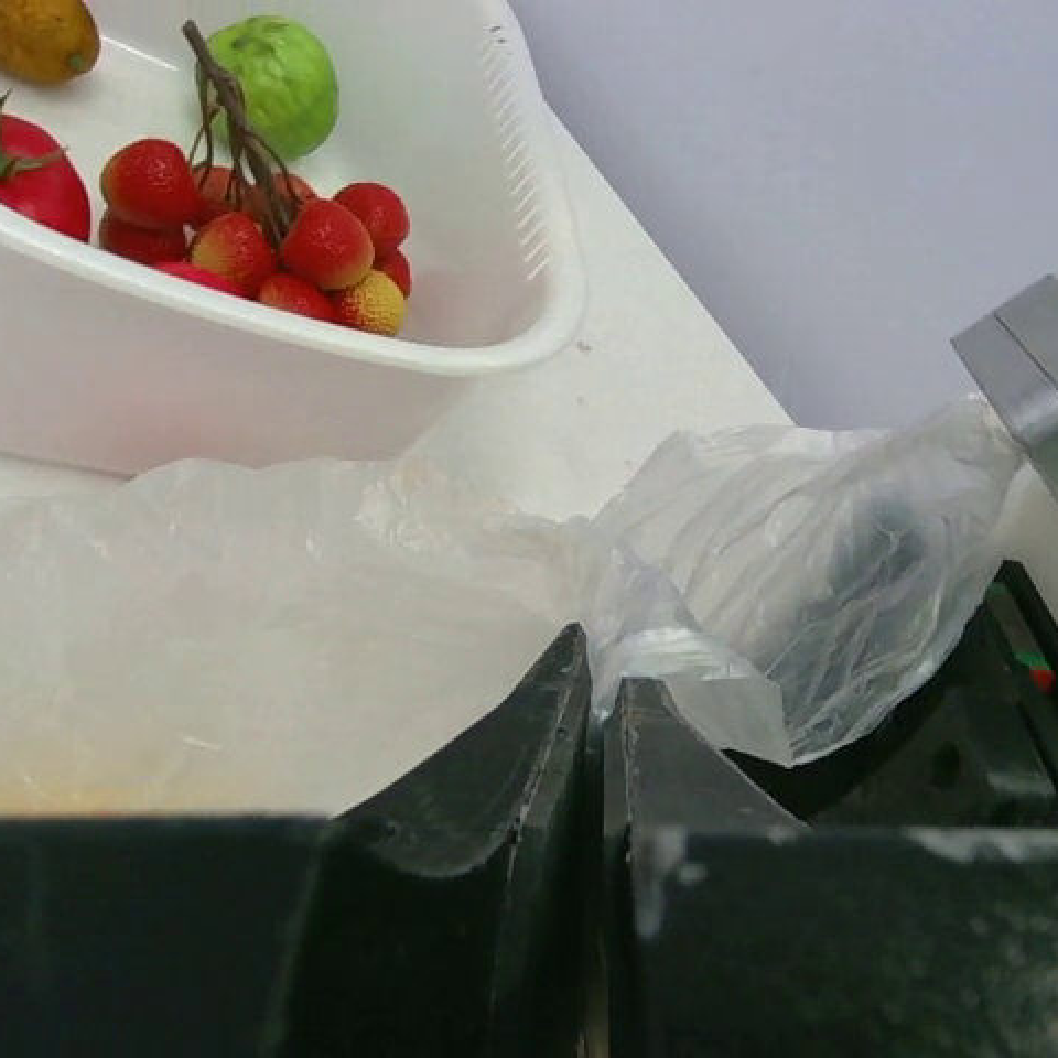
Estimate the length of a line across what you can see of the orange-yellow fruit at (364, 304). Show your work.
True span ≈ 3.4 cm
Opposite edges: (331, 304), (404, 304)
Span in pixels = 404 - 331 = 73 px
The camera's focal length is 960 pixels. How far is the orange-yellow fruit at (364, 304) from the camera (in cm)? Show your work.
Distance = focal length · true span / span in pixels = 960 · 3.4 / 73 = 44.7 cm
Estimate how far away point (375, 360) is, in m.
0.333
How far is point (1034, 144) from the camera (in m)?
0.672
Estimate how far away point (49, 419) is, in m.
0.352
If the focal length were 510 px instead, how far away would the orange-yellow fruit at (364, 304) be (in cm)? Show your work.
Distance = focal length · true span / span in pixels = 510 · 3.4 / 73 = 23.8 cm
